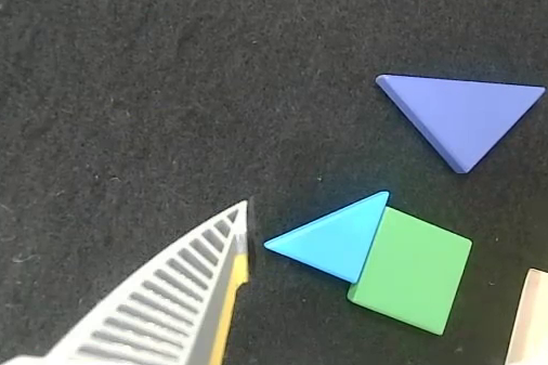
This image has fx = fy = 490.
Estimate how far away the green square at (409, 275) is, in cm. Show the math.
Actual size ≈ 3.4 cm
Opposite edges: (393, 317), (430, 224)
Size in pixels = sqrt((430 - 393)^2 + (317 - 224)^2) = 100 px
Depth = focal length * actual size / size in pixels = 490 * 3.4 / 100 = 16.7 cm
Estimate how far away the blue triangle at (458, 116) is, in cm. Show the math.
Actual size ≈ 3.2 cm
Opposite edges: (454, 169), (461, 81)
Size in pixels = sqrt((461 - 454)^2 + (169 - 81)^2) = 88 px
Depth = focal length * actual size / size in pixels = 490 * 3.2 / 88 = 17.8 cm
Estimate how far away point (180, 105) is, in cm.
17.0
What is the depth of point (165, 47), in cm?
17.1
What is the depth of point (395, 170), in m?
0.180
